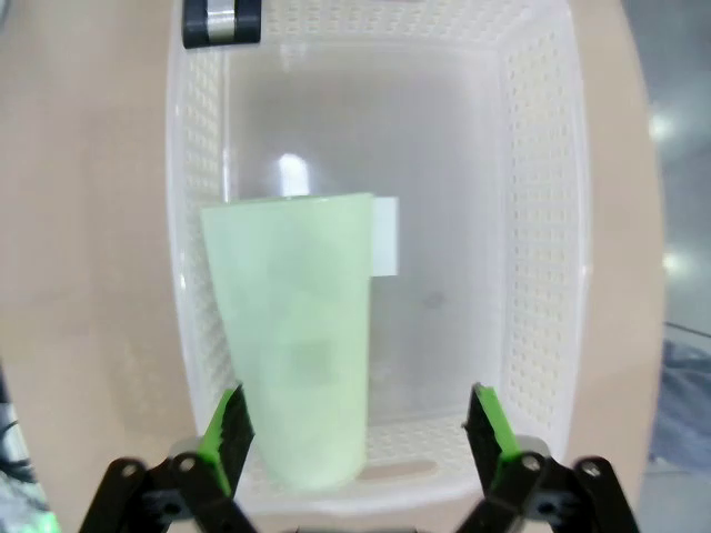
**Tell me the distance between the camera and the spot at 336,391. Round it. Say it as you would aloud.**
eighteen centimetres

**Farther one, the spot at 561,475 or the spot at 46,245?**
the spot at 46,245

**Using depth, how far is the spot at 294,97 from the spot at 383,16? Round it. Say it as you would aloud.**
eight centimetres

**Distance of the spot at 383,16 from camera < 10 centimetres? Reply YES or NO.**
NO

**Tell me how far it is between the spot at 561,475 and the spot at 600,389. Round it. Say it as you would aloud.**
twenty-seven centimetres

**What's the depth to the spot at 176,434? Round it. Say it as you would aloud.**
twenty-six centimetres

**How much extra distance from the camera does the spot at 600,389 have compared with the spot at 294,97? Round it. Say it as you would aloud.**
five centimetres

